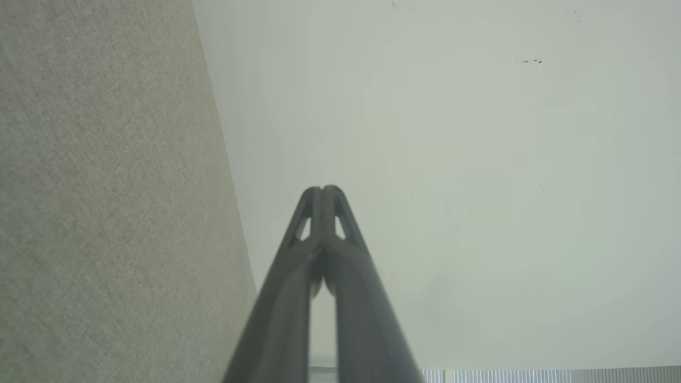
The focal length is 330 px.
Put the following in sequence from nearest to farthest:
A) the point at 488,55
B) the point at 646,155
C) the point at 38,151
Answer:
the point at 38,151, the point at 488,55, the point at 646,155

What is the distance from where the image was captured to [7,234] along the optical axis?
5.11 inches

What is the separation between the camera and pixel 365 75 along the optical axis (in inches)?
22.60

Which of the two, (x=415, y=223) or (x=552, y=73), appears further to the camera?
(x=415, y=223)

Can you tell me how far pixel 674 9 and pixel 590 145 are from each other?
26.1cm

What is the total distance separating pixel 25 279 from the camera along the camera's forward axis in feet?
0.46

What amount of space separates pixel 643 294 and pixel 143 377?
114.3 centimetres

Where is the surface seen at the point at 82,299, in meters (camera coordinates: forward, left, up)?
(0.171, 0.136, -0.057)

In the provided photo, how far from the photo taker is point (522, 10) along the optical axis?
50.8 centimetres

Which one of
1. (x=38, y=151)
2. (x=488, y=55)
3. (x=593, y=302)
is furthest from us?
(x=593, y=302)

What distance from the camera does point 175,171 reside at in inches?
10.27

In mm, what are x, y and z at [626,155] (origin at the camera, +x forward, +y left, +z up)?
(667, -590, 73)

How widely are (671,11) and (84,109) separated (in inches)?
31.40

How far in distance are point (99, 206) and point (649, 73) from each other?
0.82 meters

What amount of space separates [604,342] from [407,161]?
84.5cm

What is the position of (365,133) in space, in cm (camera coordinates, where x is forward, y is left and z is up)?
(64.3, -5.0, 11.4)

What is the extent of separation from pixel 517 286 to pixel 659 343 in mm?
471

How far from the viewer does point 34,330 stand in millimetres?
145

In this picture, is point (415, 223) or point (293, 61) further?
point (415, 223)

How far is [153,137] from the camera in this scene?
227mm

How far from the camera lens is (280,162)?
26.93 inches

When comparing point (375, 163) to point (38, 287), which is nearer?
point (38, 287)

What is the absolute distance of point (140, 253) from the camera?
216 millimetres
